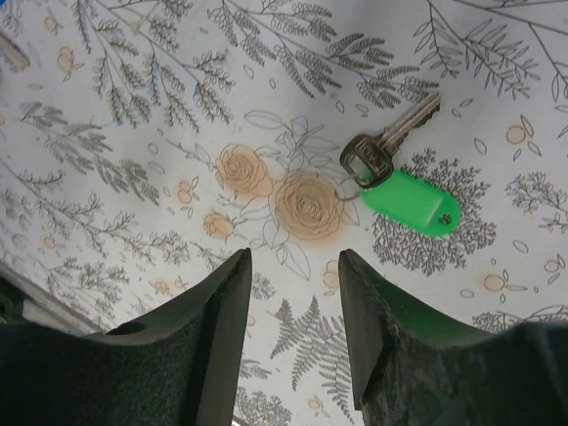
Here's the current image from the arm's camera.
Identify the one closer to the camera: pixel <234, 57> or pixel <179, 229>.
Pixel <234, 57>.
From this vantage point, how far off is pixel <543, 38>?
Around 14.0 cm.
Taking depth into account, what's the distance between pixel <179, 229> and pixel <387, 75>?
Around 14.8 cm.
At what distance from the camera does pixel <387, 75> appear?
Around 16.4 cm.
